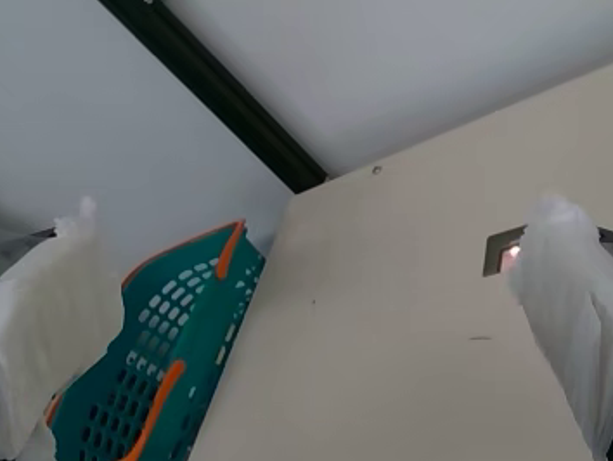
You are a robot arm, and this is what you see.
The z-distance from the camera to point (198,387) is 82.1 centimeters.
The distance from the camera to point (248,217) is 115.3 centimeters.
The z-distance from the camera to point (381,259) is 76.1 centimeters.
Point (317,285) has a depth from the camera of 82.0 centimeters.
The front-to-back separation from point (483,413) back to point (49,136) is 61.5 centimeters.
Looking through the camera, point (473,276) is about 64.3 centimeters away.
